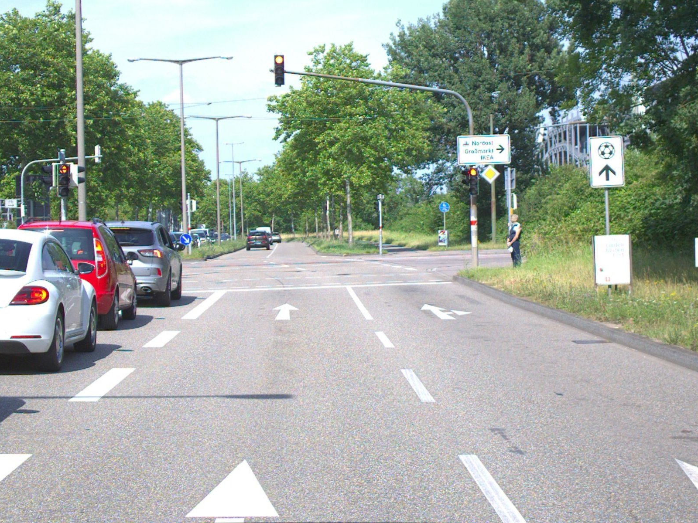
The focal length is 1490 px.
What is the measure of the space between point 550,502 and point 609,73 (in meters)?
22.1

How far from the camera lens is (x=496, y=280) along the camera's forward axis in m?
36.3

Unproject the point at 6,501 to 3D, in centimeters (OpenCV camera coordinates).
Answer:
(-189, 132, 822)

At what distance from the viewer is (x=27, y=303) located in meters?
15.1

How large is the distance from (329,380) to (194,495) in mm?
6331

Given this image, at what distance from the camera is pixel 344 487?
8.77 metres

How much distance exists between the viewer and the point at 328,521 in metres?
7.83

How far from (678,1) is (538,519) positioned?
20.5 meters

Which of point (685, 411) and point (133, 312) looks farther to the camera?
point (133, 312)

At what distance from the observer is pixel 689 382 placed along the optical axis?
14877 mm

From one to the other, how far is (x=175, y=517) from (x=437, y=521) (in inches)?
54.5

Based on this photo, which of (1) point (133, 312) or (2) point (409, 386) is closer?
(2) point (409, 386)

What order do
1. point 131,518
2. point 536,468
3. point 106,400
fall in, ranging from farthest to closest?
point 106,400 > point 536,468 > point 131,518

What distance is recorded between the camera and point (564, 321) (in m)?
24.1

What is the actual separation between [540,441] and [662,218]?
27586 mm

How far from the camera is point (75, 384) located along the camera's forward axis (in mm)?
14384

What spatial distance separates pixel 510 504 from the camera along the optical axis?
824cm

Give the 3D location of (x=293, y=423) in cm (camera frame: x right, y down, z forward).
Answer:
(-44, 126, 1167)

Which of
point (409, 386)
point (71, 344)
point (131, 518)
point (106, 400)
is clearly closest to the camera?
point (131, 518)

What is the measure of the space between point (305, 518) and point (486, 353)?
10.5 m

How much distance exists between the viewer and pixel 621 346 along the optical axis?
19280 millimetres

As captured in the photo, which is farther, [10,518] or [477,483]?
[477,483]

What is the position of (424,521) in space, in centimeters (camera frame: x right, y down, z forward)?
(40, 135, 781)
